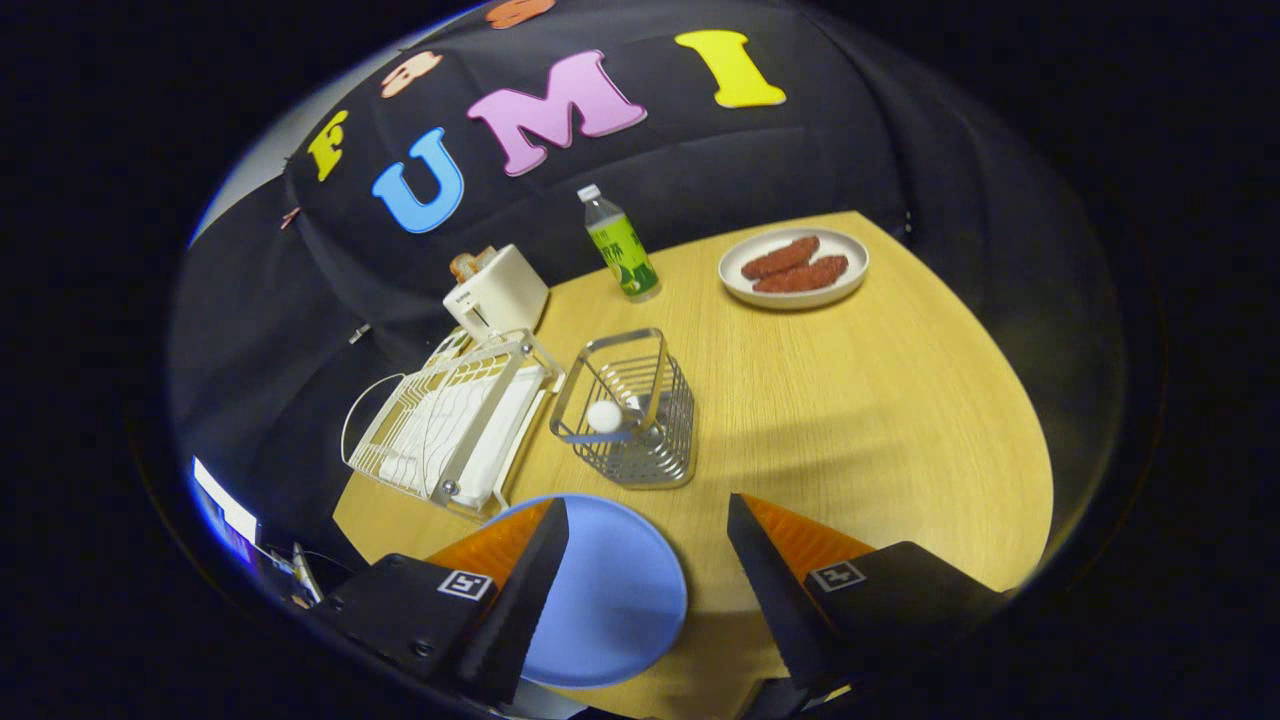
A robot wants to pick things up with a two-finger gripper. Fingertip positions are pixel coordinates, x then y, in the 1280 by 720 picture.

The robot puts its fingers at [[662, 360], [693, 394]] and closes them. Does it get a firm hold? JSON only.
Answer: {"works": false, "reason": "finger_hits_object"}

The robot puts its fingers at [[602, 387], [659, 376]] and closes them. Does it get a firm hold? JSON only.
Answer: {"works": false, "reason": "too_narrow"}

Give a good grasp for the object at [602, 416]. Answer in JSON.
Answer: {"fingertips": [[580, 395], [686, 373]]}

